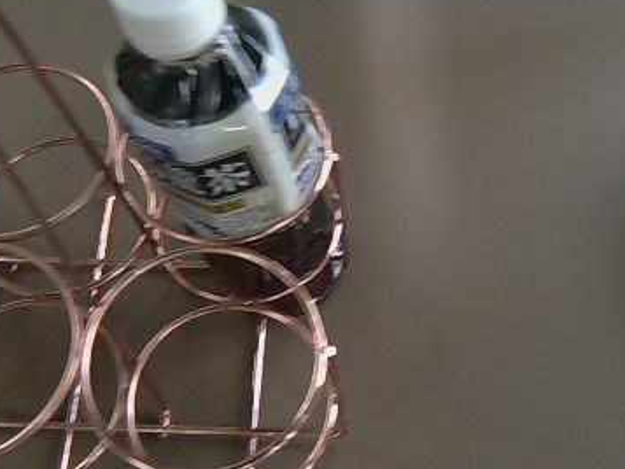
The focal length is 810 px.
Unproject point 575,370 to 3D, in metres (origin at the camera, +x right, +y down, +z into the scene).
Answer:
(0.133, 0.069, 0.404)

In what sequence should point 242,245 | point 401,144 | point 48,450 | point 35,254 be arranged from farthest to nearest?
point 401,144
point 35,254
point 48,450
point 242,245

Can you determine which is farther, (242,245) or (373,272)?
(373,272)

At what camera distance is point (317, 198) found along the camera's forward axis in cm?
36.1

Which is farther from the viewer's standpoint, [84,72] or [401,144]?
[84,72]

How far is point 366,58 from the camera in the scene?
0.520 m

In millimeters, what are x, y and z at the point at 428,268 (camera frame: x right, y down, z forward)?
(63, 19, 439)

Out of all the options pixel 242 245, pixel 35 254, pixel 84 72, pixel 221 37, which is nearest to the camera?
pixel 221 37

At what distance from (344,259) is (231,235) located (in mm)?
97

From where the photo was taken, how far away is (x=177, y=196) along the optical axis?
0.334 m

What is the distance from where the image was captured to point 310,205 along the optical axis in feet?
1.178

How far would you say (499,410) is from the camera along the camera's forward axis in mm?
396

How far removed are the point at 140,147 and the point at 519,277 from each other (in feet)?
0.726

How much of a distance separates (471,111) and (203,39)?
0.837ft

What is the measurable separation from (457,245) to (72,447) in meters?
0.222

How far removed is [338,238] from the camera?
0.408 m

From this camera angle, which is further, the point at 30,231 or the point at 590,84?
the point at 590,84

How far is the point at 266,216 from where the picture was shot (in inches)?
13.56

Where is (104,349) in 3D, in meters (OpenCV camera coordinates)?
(-0.106, 0.059, 0.425)

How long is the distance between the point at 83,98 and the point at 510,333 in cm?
29.6

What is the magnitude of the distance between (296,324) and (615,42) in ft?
0.943

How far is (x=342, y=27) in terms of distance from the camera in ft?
1.754

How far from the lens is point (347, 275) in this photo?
44.0 centimetres
